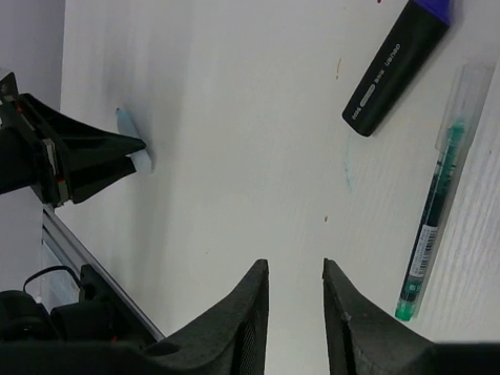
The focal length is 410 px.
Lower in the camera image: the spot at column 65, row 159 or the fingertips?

the fingertips

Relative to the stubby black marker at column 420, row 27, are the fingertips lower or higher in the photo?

lower

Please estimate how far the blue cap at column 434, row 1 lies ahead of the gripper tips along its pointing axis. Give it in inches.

5

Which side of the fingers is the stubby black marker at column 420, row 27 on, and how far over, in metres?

0.06 to the right

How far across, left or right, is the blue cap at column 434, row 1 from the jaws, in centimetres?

7 to the right

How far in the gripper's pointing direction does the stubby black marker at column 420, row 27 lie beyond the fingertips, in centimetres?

12

